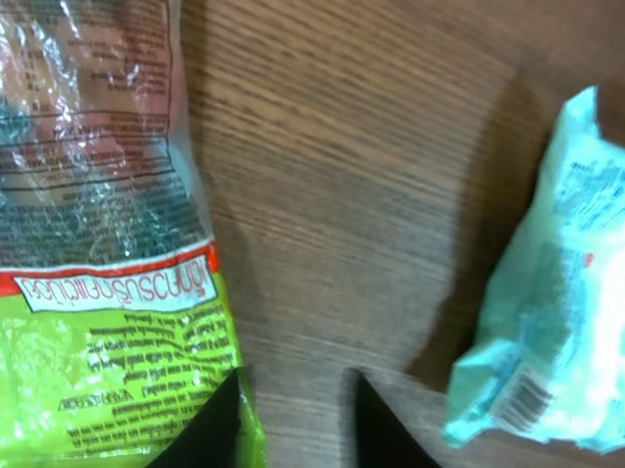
Input: How far left or right of the fingertips is the packet at (554, 376) in millimeters?
Output: Roughly 86 mm right for the packet at (554, 376).
Input: How much farther forward along the tool axis is the packet at (554, 376) than the fingertips in millimeters?
Output: Estimated 36 mm.
